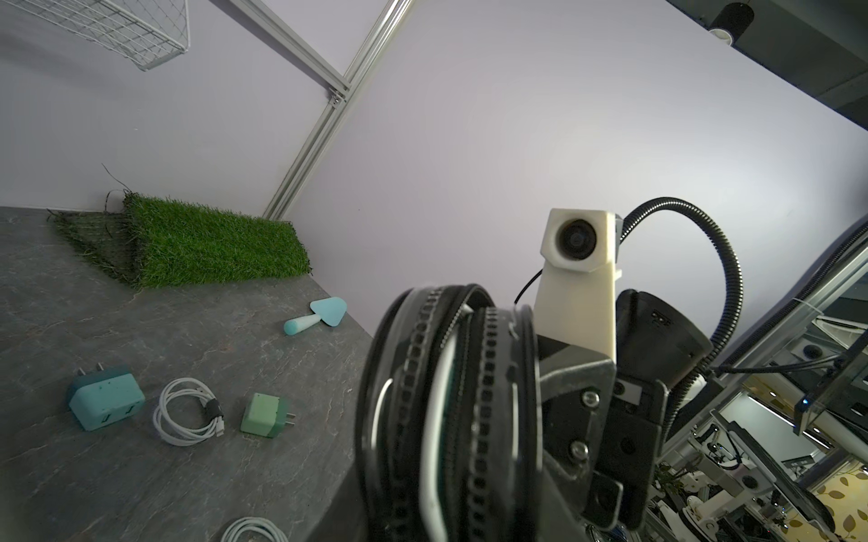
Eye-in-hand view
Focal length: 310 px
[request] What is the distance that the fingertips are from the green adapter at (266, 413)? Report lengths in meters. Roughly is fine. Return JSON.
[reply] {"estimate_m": 0.39}
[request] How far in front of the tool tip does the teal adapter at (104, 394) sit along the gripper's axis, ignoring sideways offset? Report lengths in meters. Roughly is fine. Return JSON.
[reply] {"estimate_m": 0.15}
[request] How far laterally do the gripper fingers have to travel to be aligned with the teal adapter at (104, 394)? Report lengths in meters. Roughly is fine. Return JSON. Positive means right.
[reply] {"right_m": -0.32}
